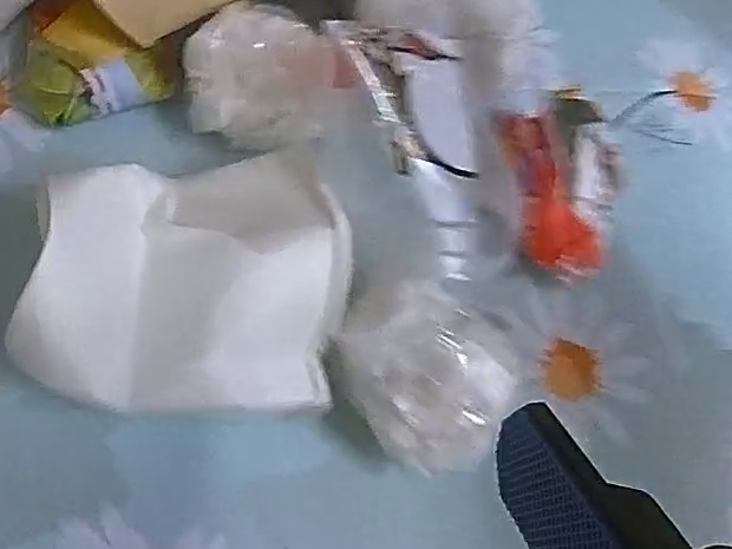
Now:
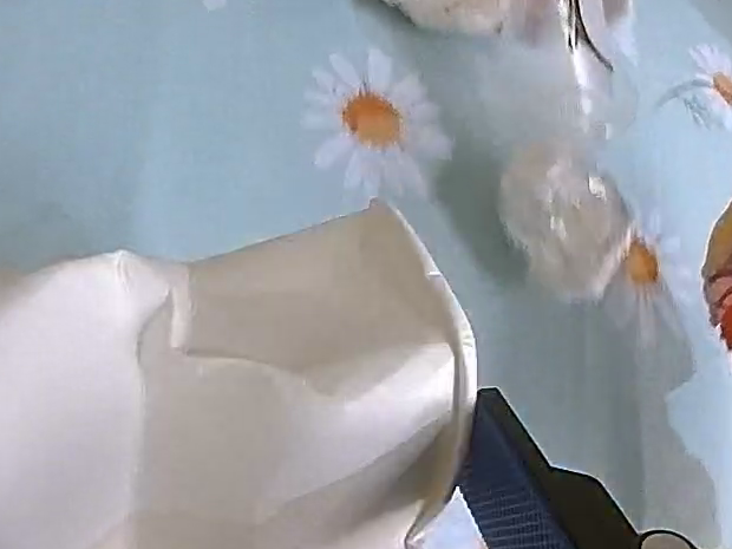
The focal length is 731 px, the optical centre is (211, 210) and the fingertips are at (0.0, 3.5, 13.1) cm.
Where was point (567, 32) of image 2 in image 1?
[396, 147]
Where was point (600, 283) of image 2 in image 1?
[478, 454]
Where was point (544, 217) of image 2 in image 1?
[385, 395]
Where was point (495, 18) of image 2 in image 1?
[328, 123]
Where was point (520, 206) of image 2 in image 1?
[362, 380]
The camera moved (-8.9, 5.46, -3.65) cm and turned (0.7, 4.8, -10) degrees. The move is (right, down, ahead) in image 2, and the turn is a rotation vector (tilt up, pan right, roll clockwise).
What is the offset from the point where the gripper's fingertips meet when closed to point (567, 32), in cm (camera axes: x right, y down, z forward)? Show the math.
In image 1: (396, 147)
Lens distortion: too large to triangulate
Depth by eye: about 22.4 cm
Right of the camera: about 12.2 cm
Down from the camera: about -6.1 cm
Offset = (right, down, depth) - fingertips = (12.2, -6.1, 22.4) - (0.0, 3.5, 13.1) = (12.2, -9.6, 9.3) cm
Would closing now pinch that exact spot? no
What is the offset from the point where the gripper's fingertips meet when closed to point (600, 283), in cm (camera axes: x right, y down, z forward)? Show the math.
In image 1: (478, 454)
Lens distortion: too large to triangulate
Depth by eye: about 22.9 cm
Right of the camera: about 13.6 cm
Down from the camera: about 2.6 cm
Offset = (right, down, depth) - fingertips = (13.6, 2.6, 22.9) - (0.0, 3.5, 13.1) = (13.6, -0.9, 9.8) cm
Would closing now pinch that exact spot? no
